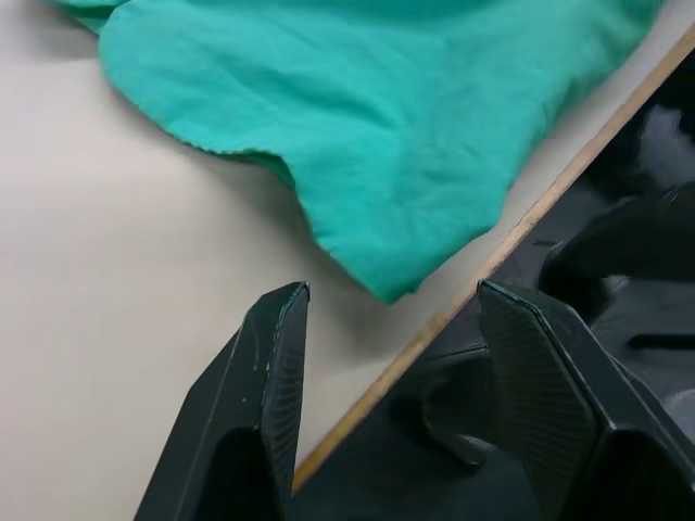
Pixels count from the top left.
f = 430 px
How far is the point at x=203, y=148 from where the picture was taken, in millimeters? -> about 149mm
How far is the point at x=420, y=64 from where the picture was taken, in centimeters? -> about 15.0cm
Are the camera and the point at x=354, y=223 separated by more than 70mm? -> yep
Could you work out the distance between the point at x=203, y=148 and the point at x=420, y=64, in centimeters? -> about 8.2cm
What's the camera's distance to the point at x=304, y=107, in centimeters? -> about 14.0cm
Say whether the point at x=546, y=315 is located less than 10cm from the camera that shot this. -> yep
